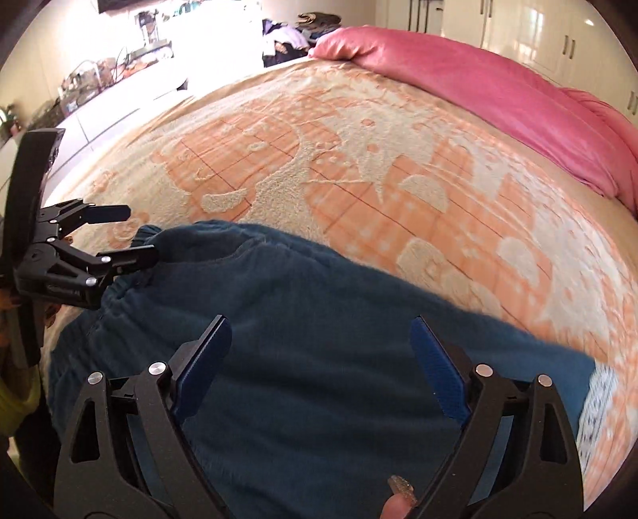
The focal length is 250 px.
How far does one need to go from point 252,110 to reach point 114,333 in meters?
0.394

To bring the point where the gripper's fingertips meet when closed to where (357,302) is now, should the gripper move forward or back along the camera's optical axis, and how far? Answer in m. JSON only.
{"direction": "forward", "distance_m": 0.027}

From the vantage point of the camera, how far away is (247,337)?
13.5cm

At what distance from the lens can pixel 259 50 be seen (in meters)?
1.092

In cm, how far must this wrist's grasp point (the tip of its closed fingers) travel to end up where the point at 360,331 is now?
3.2

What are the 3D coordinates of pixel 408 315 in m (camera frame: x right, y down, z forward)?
(0.059, 0.041, 0.151)

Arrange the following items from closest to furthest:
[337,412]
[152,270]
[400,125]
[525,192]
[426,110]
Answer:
1. [337,412]
2. [152,270]
3. [525,192]
4. [400,125]
5. [426,110]

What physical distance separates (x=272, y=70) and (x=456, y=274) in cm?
73.5

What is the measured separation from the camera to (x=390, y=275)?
0.557ft

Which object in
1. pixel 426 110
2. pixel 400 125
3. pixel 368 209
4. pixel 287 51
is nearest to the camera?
pixel 368 209

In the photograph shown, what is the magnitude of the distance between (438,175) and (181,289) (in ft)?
0.947

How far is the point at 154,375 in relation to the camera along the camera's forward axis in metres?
0.061

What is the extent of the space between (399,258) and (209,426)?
184 millimetres

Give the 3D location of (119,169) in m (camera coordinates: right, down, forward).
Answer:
(-0.335, -0.143, 0.292)

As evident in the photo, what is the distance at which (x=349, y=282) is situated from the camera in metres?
0.163

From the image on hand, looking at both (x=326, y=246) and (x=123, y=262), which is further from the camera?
(x=326, y=246)

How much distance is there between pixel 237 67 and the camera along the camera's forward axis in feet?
3.520

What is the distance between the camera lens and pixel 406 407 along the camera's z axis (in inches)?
4.65

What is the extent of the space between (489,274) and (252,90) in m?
0.565

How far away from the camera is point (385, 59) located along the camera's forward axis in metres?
0.481

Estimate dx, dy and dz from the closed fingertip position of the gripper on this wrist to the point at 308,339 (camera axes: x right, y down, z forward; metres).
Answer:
(-0.007, 0.014, 0.011)

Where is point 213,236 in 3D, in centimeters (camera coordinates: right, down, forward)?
(-8.0, -1.4, 17.4)

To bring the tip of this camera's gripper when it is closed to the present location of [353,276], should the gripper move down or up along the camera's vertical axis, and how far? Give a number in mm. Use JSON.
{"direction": "up", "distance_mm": 22}

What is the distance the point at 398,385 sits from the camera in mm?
126

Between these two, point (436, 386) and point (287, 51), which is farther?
point (287, 51)

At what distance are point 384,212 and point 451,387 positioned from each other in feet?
0.583

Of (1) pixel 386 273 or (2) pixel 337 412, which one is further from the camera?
(1) pixel 386 273
